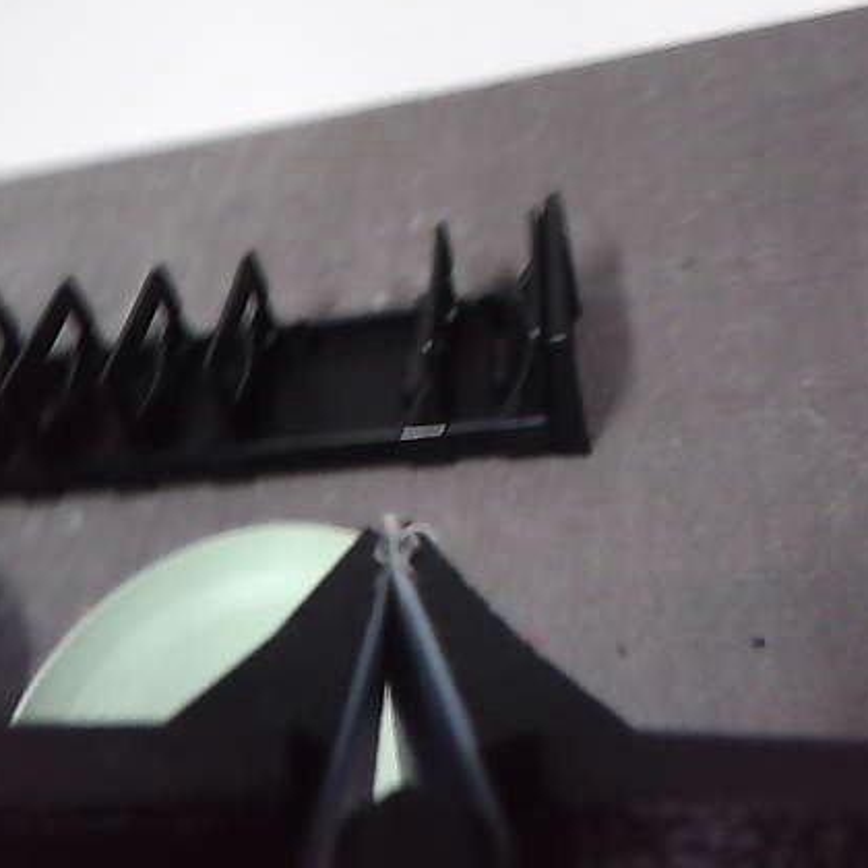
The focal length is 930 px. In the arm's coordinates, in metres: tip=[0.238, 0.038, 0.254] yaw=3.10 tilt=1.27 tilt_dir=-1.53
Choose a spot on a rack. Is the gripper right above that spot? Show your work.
Rack: at (220, 375)
Going straight down, the gripper lands: below the image
Gap right in the image ≈ -0.137 m
Gap up in the image ≈ 0.285 m
Image right, in the arm's axes = (cos(yaw), sin(yaw)) = (cos(3.10), sin(3.10)) = (-0.999, 0.042)
Image up, in the arm's axes = (-sin(yaw), cos(yaw)) = (-0.042, -0.999)
Move = gap right · image right + gap up · image up = -0.137 · (-0.999, 0.042) + 0.285 · (-0.042, -0.999) = (0.125, -0.290) m
Target = tip + move = (0.238, 0.038) + (0.125, -0.290) = (0.363, -0.252) m
Length of the move = √(0.125² + (-0.290)²) = 0.316 m
Lined up (within 0.02 m)? 0.316 ≥ 0.02, so no
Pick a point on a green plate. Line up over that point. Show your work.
Green plate: at (220, 633)
Going straight down, the gripper lands: below the image
Gap right in the image ≈ -0.142 m
Gap up in the image ≈ 0.173 m
Image right, in the arm's axes = (cos(yaw), sin(yaw)) = (cos(3.10), sin(3.10)) = (-0.999, 0.042)
Image up, in the arm's axes = (-sin(yaw), cos(yaw)) = (-0.042, -0.999)
Move = gap right · image right + gap up · image up = -0.142 · (-0.999, 0.042) + 0.173 · (-0.042, -0.999) = (0.135, -0.179) m
Target = tip + move = (0.238, 0.038) + (0.135, -0.179) = (0.373, -0.141) m
Length of the move = √(0.135² + (-0.179)²) = 0.224 m
Lined up already (within 0.02 m)? 0.224 ≥ 0.02, so no
